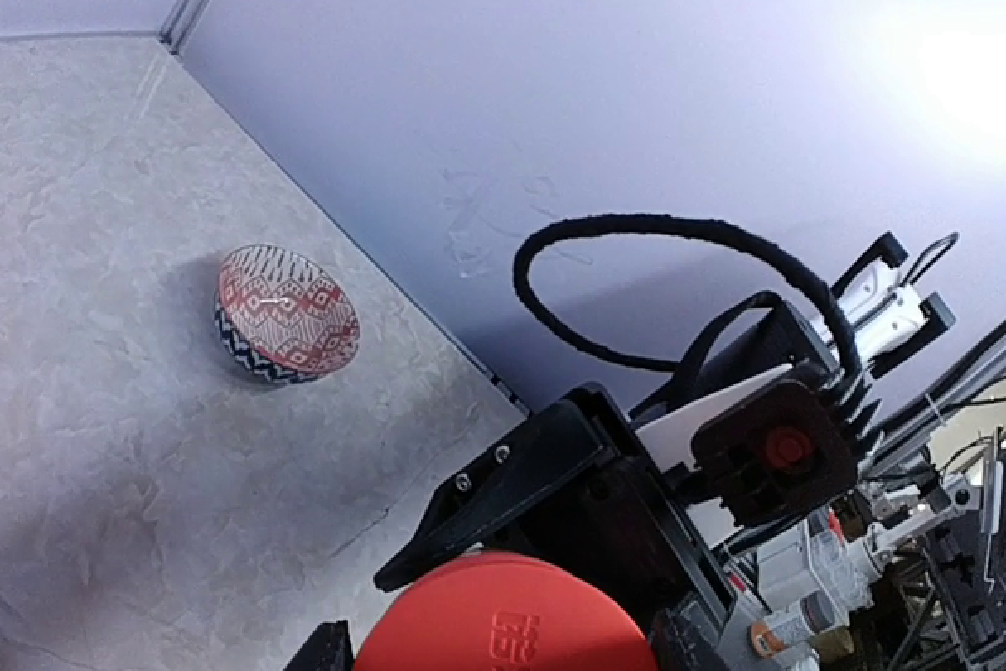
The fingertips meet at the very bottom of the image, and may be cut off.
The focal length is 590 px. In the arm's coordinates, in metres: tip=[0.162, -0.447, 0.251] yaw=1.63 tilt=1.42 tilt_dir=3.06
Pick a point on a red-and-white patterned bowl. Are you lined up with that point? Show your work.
Red-and-white patterned bowl: pixel (287, 325)
Where the gripper would land if it went straight down: (501, 649)
Gap right in the picture: about -0.024 m
Gap up in the picture: about 0.327 m
Picture right, in the arm's axes = (cos(yaw), sin(yaw)) = (cos(1.63), sin(1.63)) = (-0.059, 0.998)
Picture up, in the arm's axes = (-sin(yaw), cos(yaw)) = (-0.998, -0.059)
Move = gap right * picture right + gap up * picture up = -0.024 * (-0.059, 0.998) + 0.327 * (-0.998, -0.059) = (-0.325, -0.043) m
Target = tip + move = (0.162, -0.447) + (-0.325, -0.043) = (-0.163, -0.490) m
Length of the move = sqrt((-0.325)^2 + (-0.043)^2) = 0.328 m
Lined up (within 0.02 m)? 0.328 >= 0.02, so no
